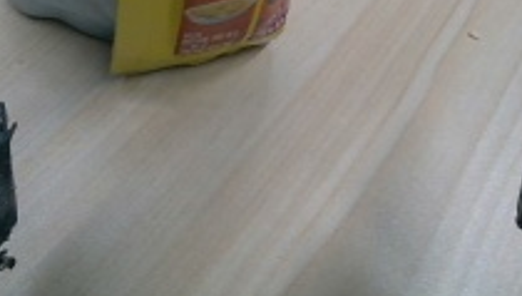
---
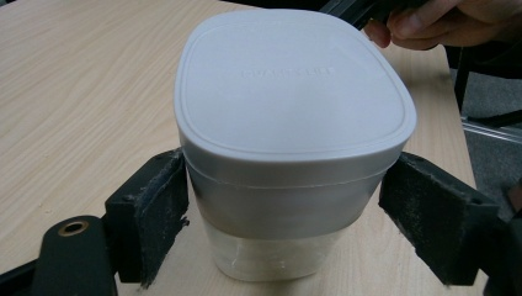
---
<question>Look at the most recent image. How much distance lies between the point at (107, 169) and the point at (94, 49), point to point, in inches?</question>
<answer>Around 7.4 in, point to point.</answer>
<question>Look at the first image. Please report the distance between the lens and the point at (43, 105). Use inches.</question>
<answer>Approximately 5.0 in.</answer>
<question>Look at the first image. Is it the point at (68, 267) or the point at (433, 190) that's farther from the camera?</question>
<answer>The point at (433, 190).</answer>
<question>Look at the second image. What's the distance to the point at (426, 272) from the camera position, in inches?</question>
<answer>It's about 6.3 in away.</answer>
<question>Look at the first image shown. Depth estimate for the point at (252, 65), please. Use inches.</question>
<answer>It's roughly 5.7 in from the lens.</answer>
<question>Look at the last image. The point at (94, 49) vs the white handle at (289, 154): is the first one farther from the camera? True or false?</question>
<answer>True</answer>
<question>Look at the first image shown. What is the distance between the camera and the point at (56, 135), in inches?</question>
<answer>Somewhere near 4.9 in.</answer>
